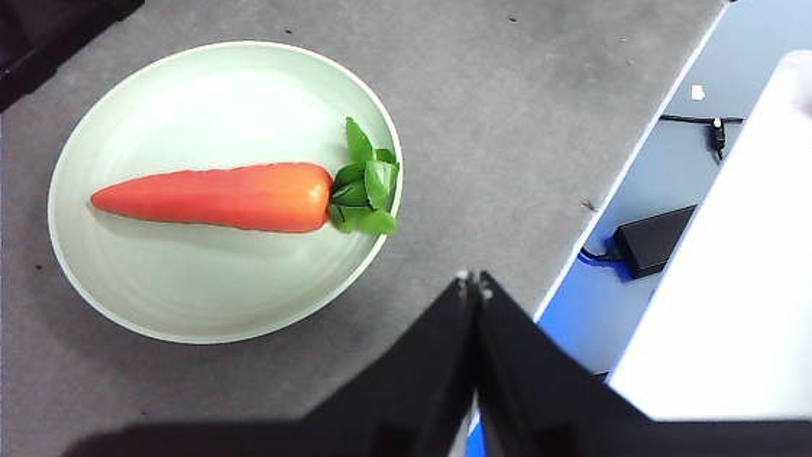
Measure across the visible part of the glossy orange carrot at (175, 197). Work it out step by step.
Physical size: about 13.8 cm
Endpoints: (91, 197), (329, 197)
Size in the image = 329 - 91 = 238 px
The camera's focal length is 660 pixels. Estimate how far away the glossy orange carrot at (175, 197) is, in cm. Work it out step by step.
Depth = focal length * physical size / size in the image = 660 * 13.8 / 238 = 38.3 cm
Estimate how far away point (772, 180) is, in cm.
44.2
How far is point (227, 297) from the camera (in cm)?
37.7
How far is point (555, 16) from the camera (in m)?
0.503
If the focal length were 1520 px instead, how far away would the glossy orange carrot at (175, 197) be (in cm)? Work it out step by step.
Depth = focal length * physical size / size in the image = 1520 * 13.8 / 238 = 88.1 cm
